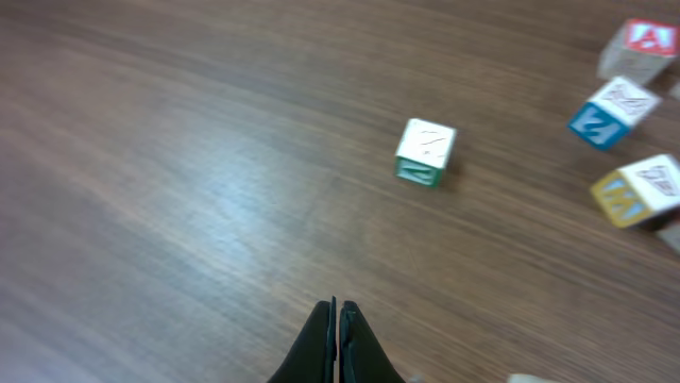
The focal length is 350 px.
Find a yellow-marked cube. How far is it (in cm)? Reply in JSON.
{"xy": [635, 193], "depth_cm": 19.6}
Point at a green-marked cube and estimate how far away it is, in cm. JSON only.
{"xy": [426, 145], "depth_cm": 22.0}
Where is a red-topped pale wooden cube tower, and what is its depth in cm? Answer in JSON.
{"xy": [641, 51], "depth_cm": 23.8}
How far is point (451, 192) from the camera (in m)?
0.238
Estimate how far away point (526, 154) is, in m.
0.244
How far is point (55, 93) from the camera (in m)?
0.309
